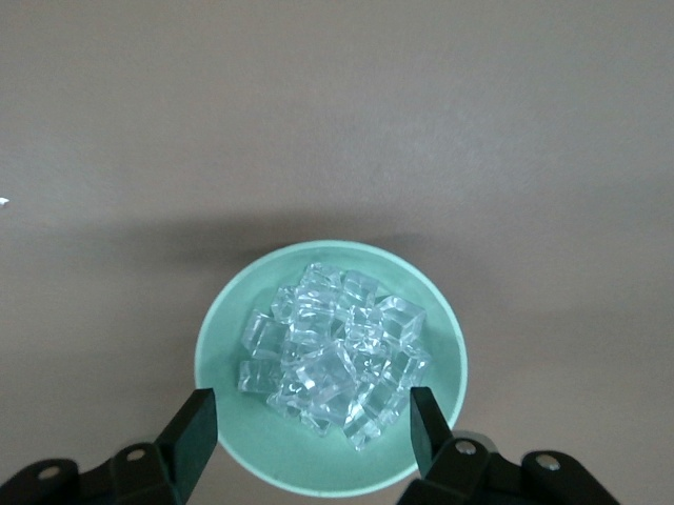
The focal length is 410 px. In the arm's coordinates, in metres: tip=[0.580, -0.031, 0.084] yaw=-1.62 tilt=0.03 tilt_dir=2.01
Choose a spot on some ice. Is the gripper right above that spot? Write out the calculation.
Ice: pixel (335, 358)
Where the gripper would land: (323, 338)
Gap right in the image ~ 0.007 m
Gap up in the image ~ -0.013 m
Image right, in the arm's axes = (cos(yaw), sin(yaw)) = (cos(-1.62), sin(-1.62)) = (-0.049, -0.999)
Image up, in the arm's axes = (-sin(yaw), cos(yaw)) = (0.999, -0.049)
Move = gap right * image right + gap up * image up = 0.007 * (-0.049, -0.999) + (-0.013) * (0.999, -0.049) = (-0.013, -0.006) m
New position = tip + move = (0.580, -0.031) + (-0.013, -0.006) = (0.567, -0.037) m
Length of the move = sqrt((-0.013)**2 + (-0.006)**2) = 0.014 m
Lined up (within 0.02 m)? 0.014 < 0.02, so yes
